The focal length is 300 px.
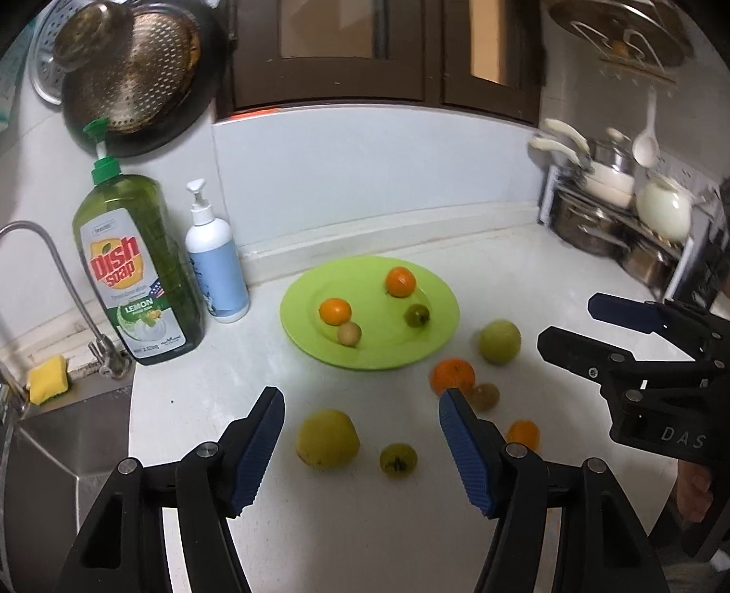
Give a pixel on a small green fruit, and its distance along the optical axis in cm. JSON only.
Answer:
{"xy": [398, 460], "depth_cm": 19.7}

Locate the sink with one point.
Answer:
(52, 437)

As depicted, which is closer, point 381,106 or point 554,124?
point 381,106

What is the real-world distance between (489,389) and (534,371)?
0.090 meters

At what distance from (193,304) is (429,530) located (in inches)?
13.45

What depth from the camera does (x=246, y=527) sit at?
0.164 metres

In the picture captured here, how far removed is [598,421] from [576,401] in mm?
38

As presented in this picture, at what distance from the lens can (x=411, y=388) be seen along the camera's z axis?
28.2cm

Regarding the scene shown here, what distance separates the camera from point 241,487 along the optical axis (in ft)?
0.203

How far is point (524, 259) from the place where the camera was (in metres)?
0.510

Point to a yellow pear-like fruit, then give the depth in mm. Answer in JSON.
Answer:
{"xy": [327, 437], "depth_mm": 195}

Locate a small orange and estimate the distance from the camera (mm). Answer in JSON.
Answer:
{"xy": [523, 433], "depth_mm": 206}

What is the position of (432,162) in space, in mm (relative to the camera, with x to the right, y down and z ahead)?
(119, -238, 475)

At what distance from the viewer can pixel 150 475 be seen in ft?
0.189

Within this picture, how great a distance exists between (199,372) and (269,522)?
193mm

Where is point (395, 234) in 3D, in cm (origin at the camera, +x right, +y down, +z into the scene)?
(5.3, -10.9, 50.7)

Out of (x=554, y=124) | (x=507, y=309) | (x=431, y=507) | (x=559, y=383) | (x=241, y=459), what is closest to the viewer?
(x=241, y=459)

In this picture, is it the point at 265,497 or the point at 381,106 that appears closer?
the point at 265,497

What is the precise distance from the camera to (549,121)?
1.512ft

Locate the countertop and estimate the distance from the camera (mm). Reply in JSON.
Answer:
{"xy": [534, 287], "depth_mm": 433}

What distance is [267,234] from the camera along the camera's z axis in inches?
16.49

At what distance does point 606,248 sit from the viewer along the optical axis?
531mm
